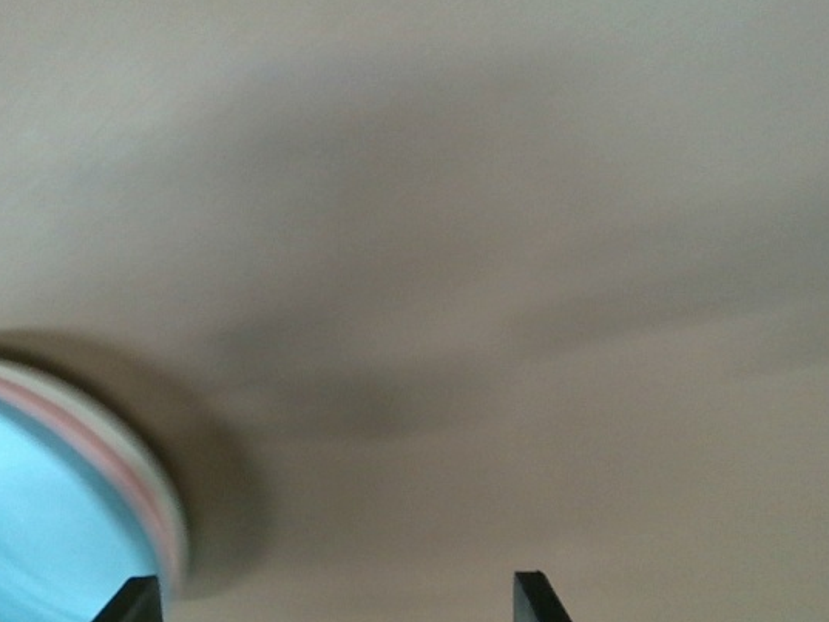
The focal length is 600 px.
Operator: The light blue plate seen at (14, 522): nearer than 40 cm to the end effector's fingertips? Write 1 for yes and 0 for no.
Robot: 1
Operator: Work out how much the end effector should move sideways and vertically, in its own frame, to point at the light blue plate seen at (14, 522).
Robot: left by 18.9 cm and down by 4.6 cm
